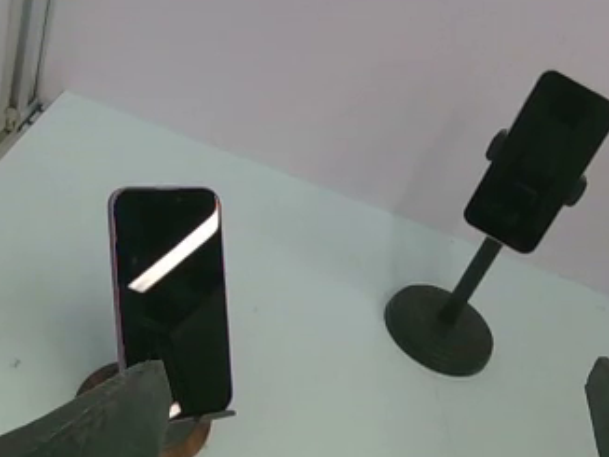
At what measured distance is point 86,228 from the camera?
65.6 centimetres

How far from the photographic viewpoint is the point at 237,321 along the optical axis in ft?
2.051

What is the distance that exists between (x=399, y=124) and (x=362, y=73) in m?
0.069

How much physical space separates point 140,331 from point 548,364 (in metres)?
0.452

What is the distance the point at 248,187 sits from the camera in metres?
0.793

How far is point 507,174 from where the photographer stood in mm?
593

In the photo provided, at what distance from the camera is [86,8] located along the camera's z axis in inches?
30.38

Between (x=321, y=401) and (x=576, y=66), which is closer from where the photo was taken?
(x=321, y=401)

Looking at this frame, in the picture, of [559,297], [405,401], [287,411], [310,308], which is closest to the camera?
[287,411]

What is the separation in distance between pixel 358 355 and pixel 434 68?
316mm

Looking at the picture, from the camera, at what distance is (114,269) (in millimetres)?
452

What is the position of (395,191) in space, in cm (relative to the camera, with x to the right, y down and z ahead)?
(10.7, -4.2, 84.1)

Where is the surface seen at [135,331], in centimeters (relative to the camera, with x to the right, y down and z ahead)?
(-10.2, 6.3, 45.3)

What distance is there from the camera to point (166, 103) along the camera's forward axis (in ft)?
2.685

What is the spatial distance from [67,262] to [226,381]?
0.208 m

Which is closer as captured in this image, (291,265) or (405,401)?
(405,401)

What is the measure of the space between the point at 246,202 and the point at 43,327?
0.275m

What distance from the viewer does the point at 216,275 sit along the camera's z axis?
18.88 inches

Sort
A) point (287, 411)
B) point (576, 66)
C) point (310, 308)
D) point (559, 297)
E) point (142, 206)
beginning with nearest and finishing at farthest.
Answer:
point (142, 206) < point (287, 411) < point (310, 308) < point (576, 66) < point (559, 297)

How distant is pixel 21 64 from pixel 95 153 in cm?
13.2

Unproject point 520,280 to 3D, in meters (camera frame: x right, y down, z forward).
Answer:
(0.256, 0.062, 0.840)

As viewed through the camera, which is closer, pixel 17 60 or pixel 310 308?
pixel 310 308

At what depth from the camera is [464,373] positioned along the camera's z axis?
0.663 meters
